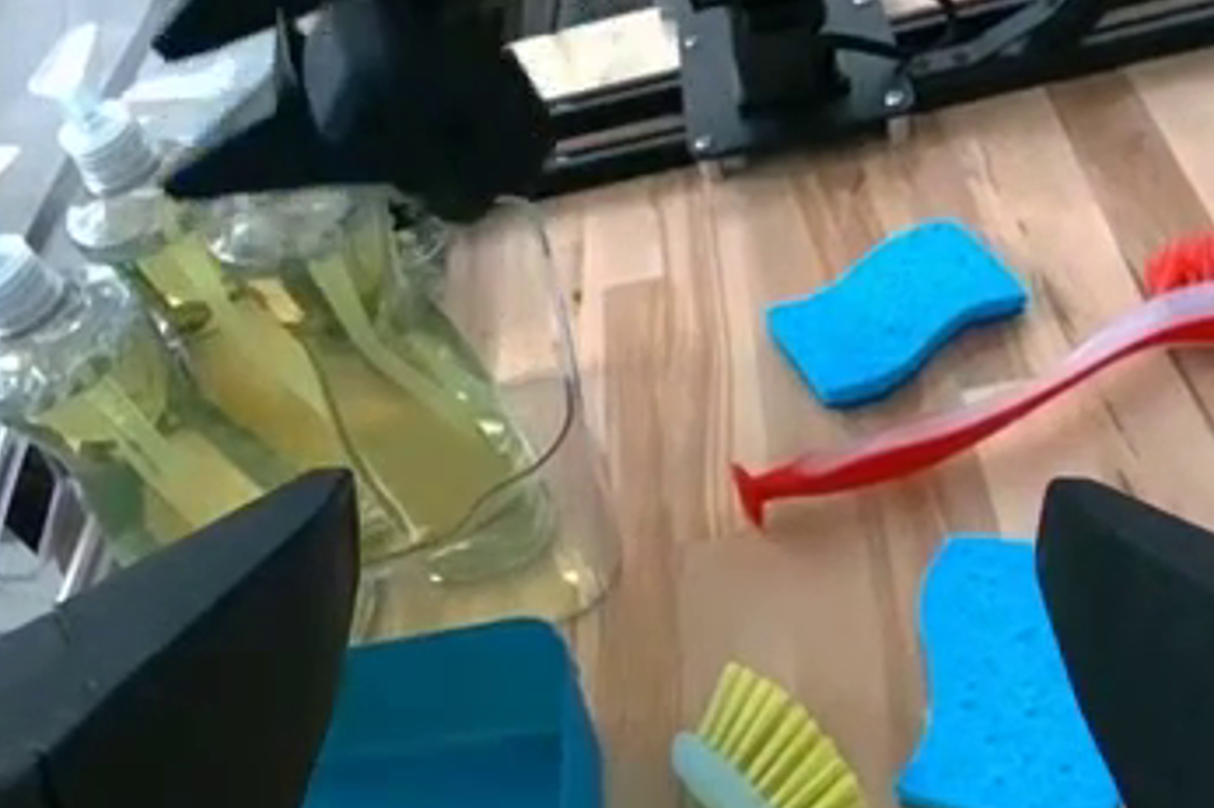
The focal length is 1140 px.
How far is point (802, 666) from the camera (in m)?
0.449
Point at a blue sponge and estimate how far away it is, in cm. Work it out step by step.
Location: (928, 288)
Opposite edges: (797, 370), (987, 252)
Apparent span = sqrt((987 - 797)**2 + (370 - 252)**2) = 224 px
Actual span ~ 11.4 cm
Distance = focal length * actual span / apparent span = 1140 * 11.4 / 224 = 58.0 cm
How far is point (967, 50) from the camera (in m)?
0.655
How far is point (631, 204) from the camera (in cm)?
68.7
